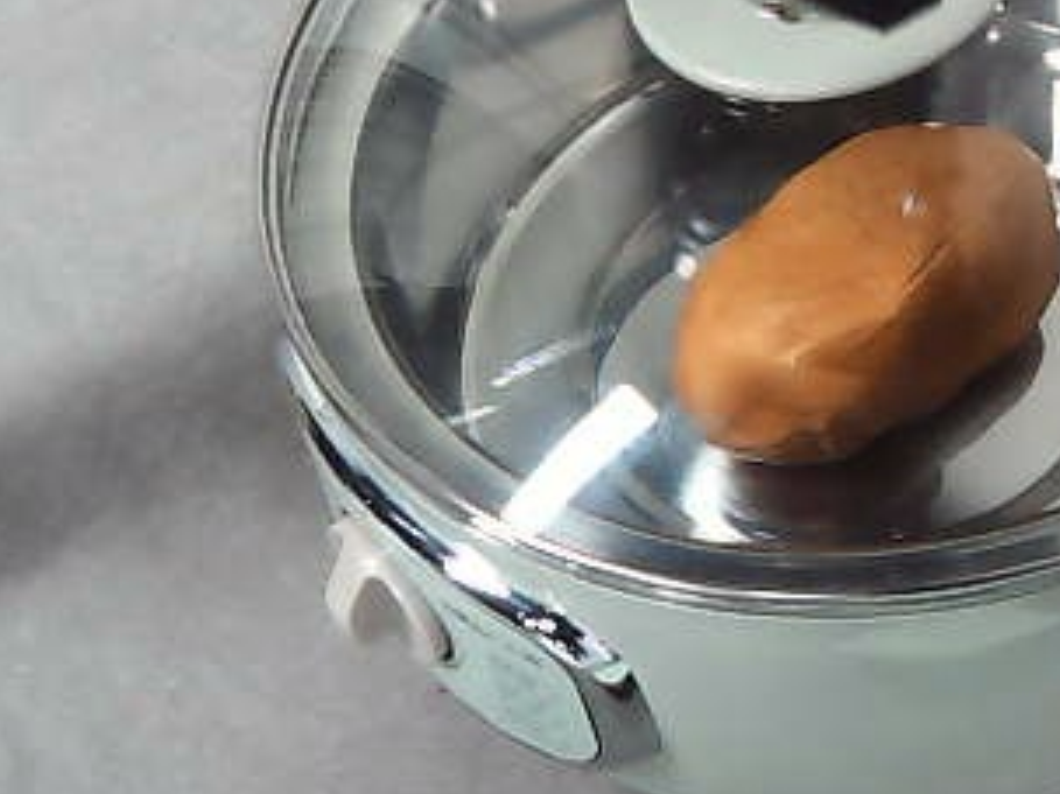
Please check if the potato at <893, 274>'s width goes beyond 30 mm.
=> Yes
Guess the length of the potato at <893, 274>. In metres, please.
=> 0.089 m
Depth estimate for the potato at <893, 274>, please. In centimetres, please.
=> 33.1 cm
